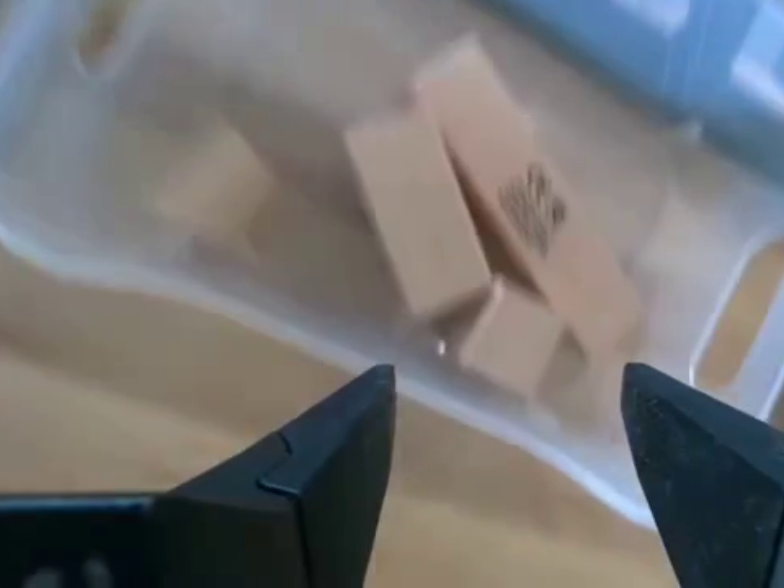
From the end effector fingertips to the block at pixel (525, 198) it is 101mm.
